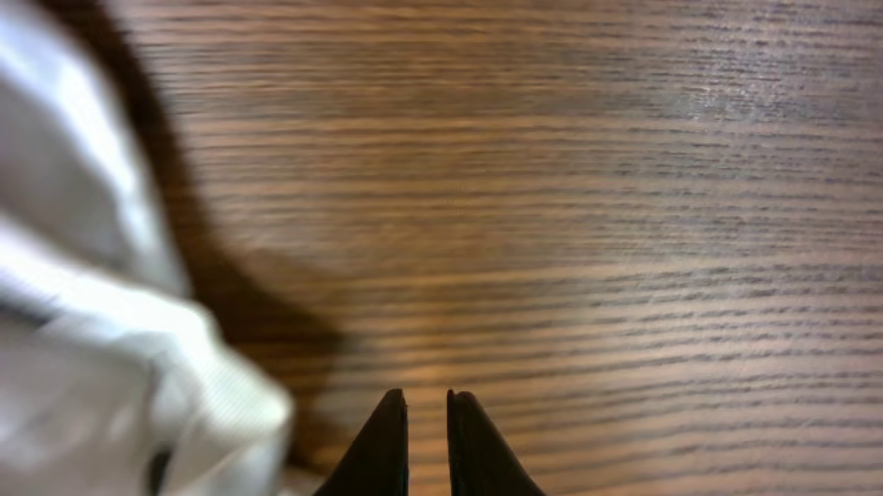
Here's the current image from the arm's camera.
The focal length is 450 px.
<question>Side offset from my fingertips to the white cloth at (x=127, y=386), in centimetres? Answer in JSON. Use signs: + is right.</question>
<answer>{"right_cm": -7.3}</answer>
<question>Distance from the jaw tips to the white cloth along the approach axis, in centimetres? Answer in JSON.</question>
<answer>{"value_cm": 0.9}</answer>
